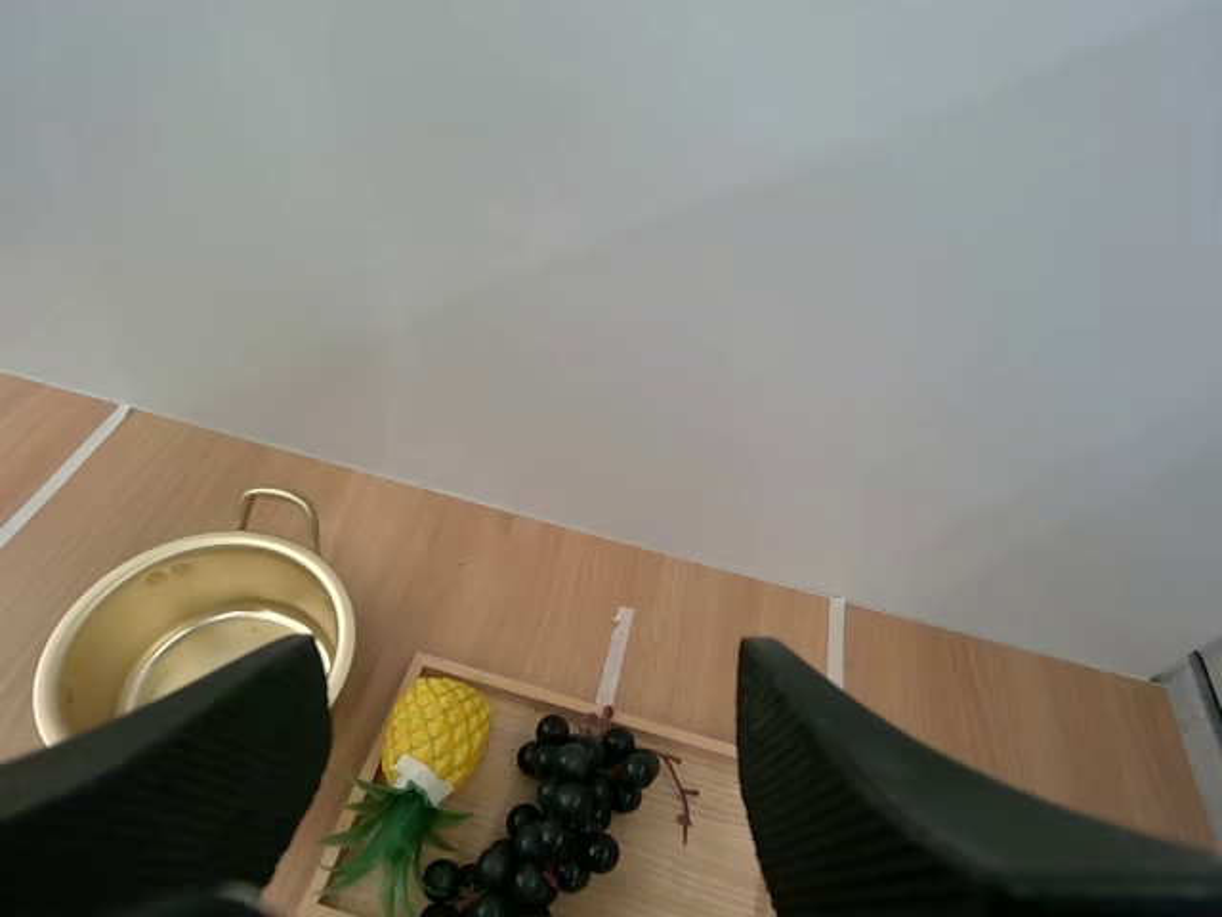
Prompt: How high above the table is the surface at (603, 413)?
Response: 13.7 centimetres

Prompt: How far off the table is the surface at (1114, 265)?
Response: 32.4 centimetres

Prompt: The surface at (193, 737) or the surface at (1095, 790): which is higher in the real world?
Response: the surface at (193, 737)

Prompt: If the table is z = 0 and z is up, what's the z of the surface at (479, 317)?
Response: 19.3 centimetres

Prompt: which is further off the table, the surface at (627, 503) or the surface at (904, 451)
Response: the surface at (904, 451)

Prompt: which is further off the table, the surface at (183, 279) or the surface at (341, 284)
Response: the surface at (341, 284)

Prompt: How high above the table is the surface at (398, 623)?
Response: 0.0 centimetres

